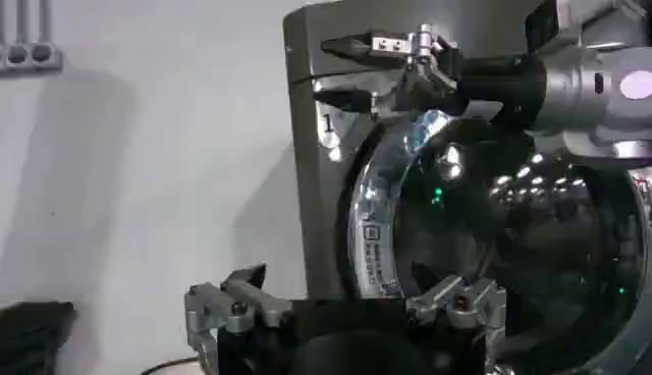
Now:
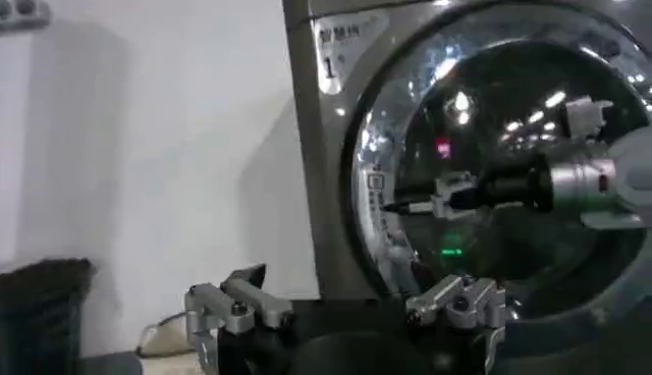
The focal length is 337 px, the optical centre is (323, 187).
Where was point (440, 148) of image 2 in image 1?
[433, 199]
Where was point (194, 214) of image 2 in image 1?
[185, 257]
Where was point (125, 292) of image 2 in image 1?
[106, 339]
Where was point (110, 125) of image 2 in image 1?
[109, 166]
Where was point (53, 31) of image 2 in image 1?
[64, 75]
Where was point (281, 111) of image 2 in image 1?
[278, 158]
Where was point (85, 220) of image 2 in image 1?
[72, 261]
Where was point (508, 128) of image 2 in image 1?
[499, 182]
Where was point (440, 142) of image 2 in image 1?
[434, 194]
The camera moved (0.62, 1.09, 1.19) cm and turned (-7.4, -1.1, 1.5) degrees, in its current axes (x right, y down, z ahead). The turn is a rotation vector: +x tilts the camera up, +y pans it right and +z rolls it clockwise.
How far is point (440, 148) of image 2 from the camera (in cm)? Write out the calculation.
In image 1: (433, 199)
Lens distortion: small
With the camera's turn undone = (433, 199) rotated by (7.4, 1.1, -1.5) degrees = (440, 152)
Shift in y = 152 − 148 = 4 px, too small to triangulate
Depth by eye ≈ 56.2 cm
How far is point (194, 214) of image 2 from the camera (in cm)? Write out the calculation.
In image 1: (185, 257)
Lens distortion: small
With the camera's turn undone = (185, 257) rotated by (7.4, 1.1, -1.5) degrees = (196, 216)
Shift in x = 196 − 194 = 2 px, too small to triangulate
Depth by eye ≈ 135.9 cm
